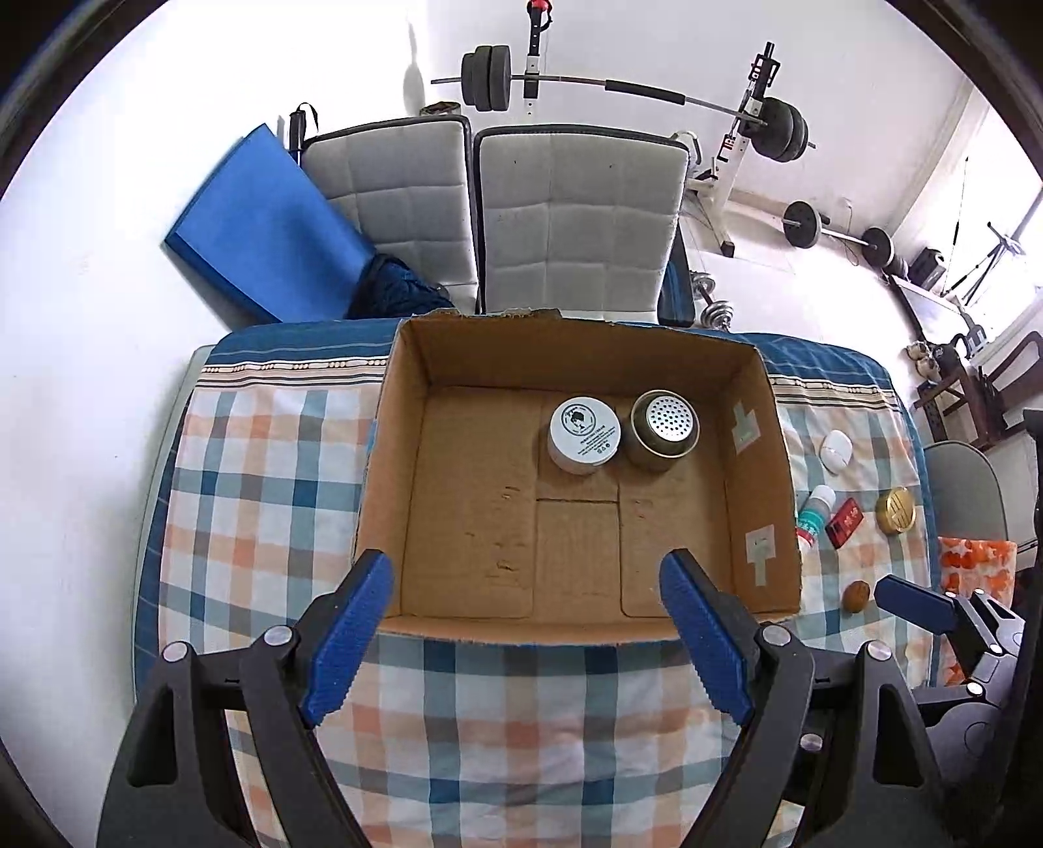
the white round jar near (582, 434) width estimate: 68 mm.
closer to camera (the blue mat near (261, 222) vs the weight bench near (737, 157)): The blue mat.
distance from the blue mat near (261, 222) to the white tube near (815, 514): 932 mm.
depth order the white case near (836, 451) vs the open cardboard box near (760, 496) - farther: The white case.
the white tube near (815, 514) camera depth: 359 mm.
